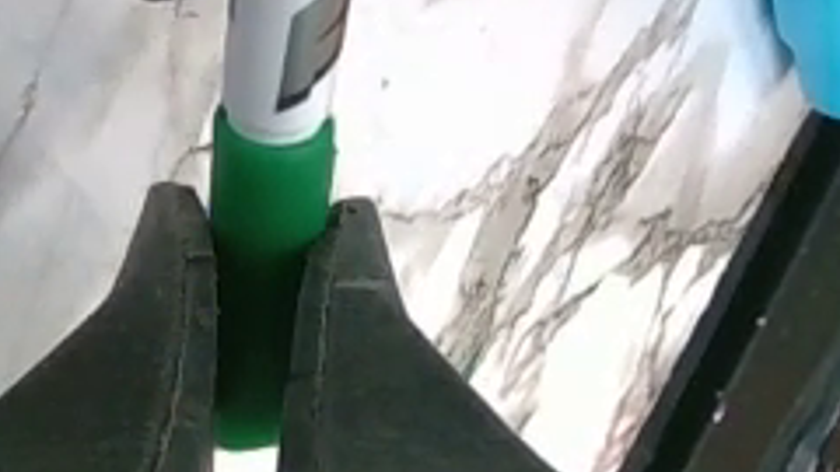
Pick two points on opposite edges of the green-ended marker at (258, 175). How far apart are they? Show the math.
Actual size: about 1.1 cm
Edge pixels: (212, 170), (331, 184)
Apparent size = sqrt((331 - 212)^2 + (184 - 170)^2) = 120 px
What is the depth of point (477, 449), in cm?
8.0
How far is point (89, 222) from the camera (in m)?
0.177
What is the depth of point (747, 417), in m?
0.353
